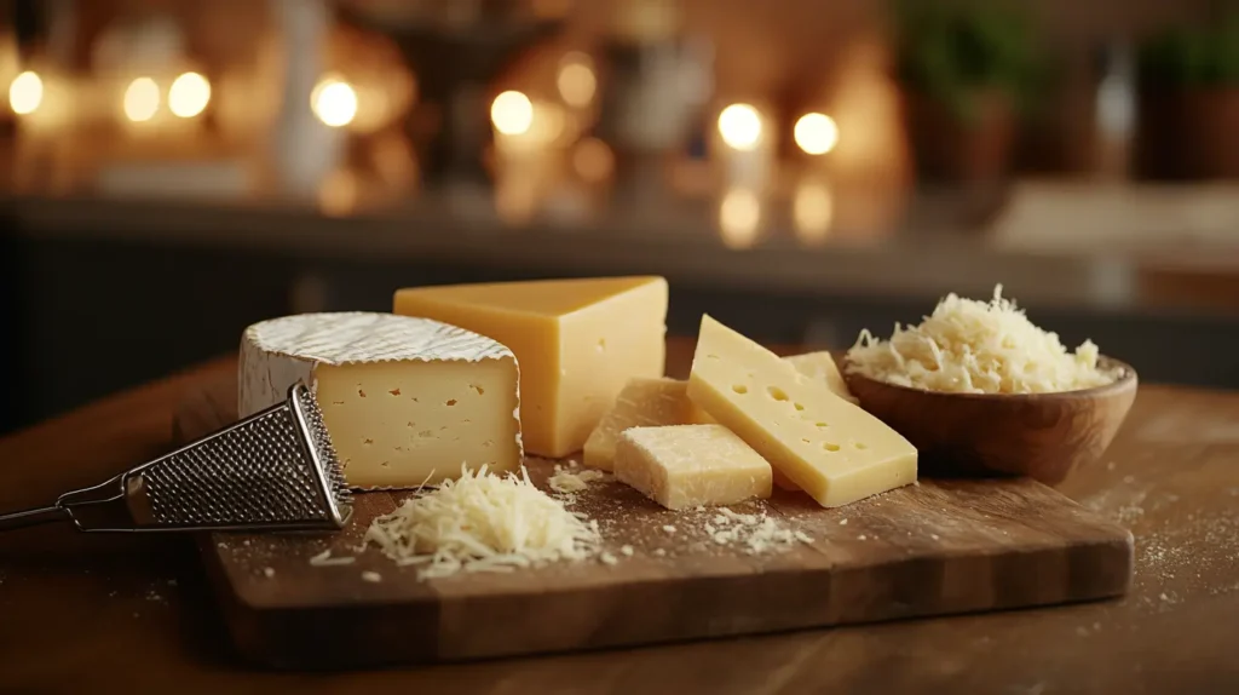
### From end to end, how long is the soft cheese wedge seen at (393, 391)? Roughly is fine.
126 mm, roughly.

### How long do you think the grated cheese in bowl seen at (977, 352) is? Roughly is fine.
Maybe 117 mm.

### Determine the length of the wooden bowl seen at (1002, 426). Roughly is fine.
Maybe 111 mm.

